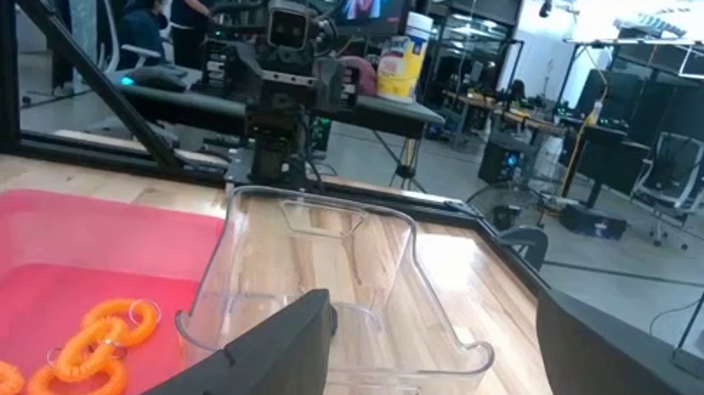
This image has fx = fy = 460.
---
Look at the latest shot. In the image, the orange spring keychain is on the left.
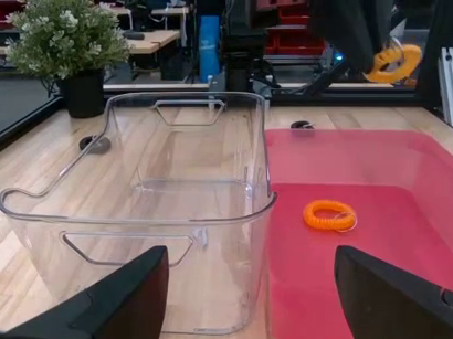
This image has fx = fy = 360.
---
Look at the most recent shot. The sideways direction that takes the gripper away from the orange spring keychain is left.
